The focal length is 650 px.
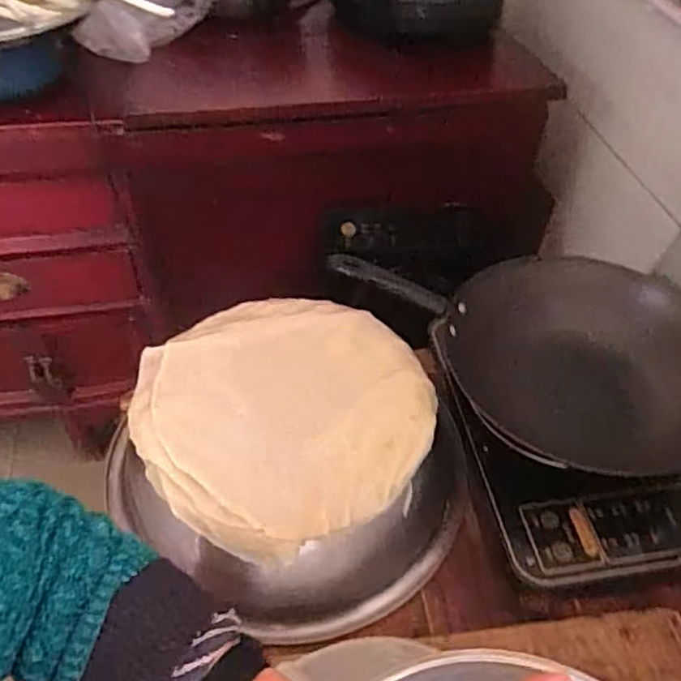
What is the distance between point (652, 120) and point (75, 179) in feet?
3.156

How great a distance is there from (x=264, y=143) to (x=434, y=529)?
61.2 centimetres

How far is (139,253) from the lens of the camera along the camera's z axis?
1087 millimetres

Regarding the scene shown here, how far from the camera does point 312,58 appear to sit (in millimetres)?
1246

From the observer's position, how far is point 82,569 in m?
0.349

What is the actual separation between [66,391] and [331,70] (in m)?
0.813

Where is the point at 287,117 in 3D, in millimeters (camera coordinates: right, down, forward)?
(-77, -323, 940)

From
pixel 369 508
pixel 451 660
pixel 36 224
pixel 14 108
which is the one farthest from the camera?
pixel 36 224

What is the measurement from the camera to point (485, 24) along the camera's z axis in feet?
3.690

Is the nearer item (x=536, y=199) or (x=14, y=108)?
(x=14, y=108)

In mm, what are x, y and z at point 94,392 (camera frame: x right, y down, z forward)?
(-487, 104, 1282)

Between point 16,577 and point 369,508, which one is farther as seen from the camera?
point 369,508

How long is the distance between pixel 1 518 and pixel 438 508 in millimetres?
485

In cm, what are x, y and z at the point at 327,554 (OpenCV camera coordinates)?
(-1.2, 20.7, 62.4)

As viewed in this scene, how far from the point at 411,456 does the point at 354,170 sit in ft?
1.853

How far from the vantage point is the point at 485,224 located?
109.9 cm

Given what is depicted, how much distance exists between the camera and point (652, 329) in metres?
0.796

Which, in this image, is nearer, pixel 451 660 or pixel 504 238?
pixel 451 660

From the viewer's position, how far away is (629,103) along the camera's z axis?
114.7 cm

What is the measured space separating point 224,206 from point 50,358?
1.478ft

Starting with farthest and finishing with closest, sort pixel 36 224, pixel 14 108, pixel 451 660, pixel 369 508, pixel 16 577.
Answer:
1. pixel 36 224
2. pixel 14 108
3. pixel 369 508
4. pixel 451 660
5. pixel 16 577

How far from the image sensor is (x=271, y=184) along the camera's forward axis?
1.044 meters

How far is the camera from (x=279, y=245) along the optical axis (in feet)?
3.705
